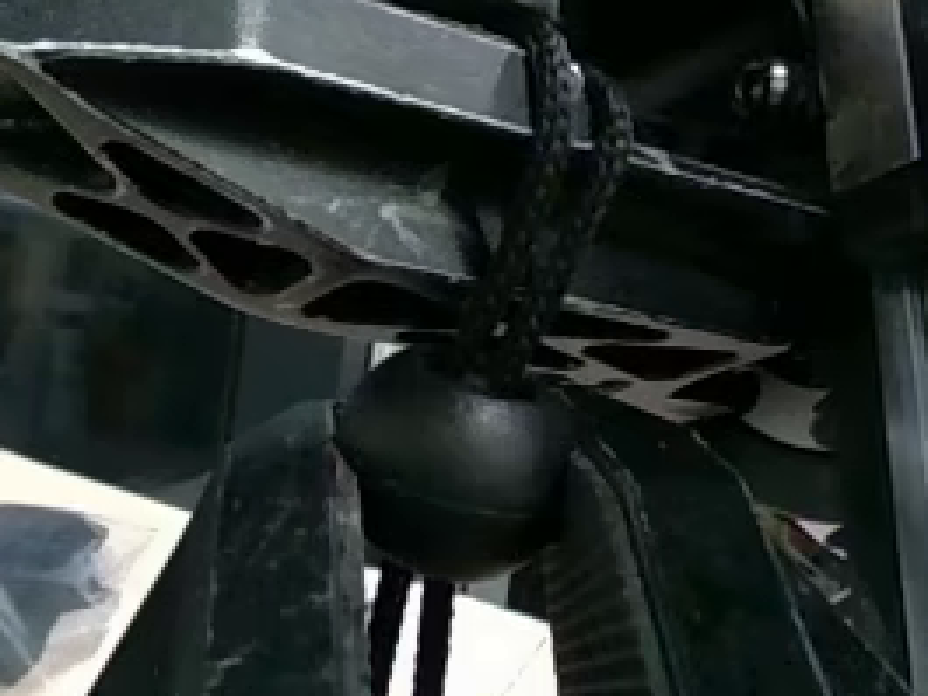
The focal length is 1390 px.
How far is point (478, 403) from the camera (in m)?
0.09
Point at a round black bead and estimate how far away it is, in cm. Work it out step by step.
Location: (460, 466)
Edge pixels: (336, 430), (557, 510)
Size in the image = √((557 - 336)² + (510 - 430)²) = 235 px
Physical size ≈ 1.5 cm
Distance from the camera = focal length · physical size / size in the image = 1390 · 1.5 / 235 = 8.9 cm
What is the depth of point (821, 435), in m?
0.11
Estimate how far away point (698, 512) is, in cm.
8.2
